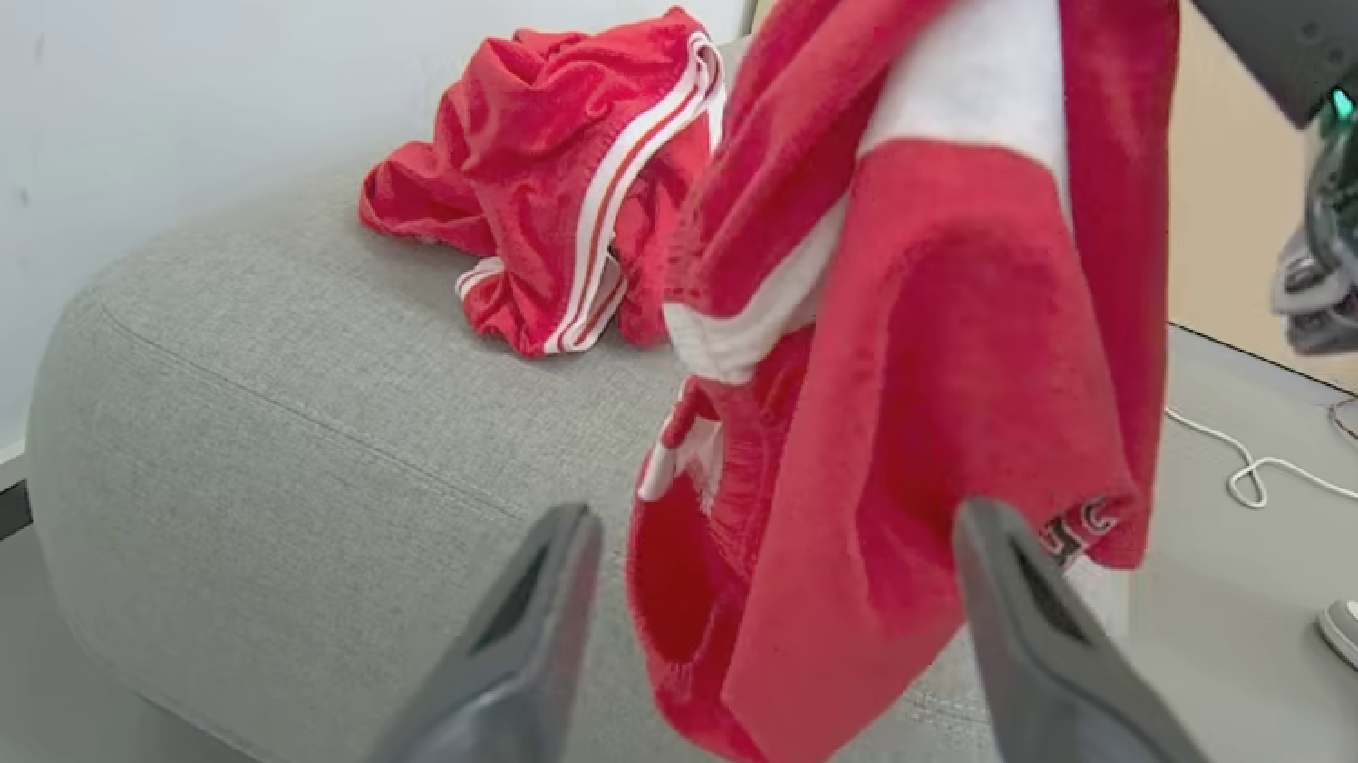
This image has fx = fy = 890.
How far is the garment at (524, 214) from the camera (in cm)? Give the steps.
Physical size ≈ 13.9 cm
Opposite edges: (493, 336), (571, 32)
Size in the image = sqrt((571 - 493)^2 + (336 - 32)^2) = 314 px
Distance = focal length * physical size / size in the image = 890 * 13.9 / 314 = 39.4 cm
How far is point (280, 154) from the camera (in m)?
0.768
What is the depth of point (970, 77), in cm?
16.7
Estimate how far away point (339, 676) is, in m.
0.403
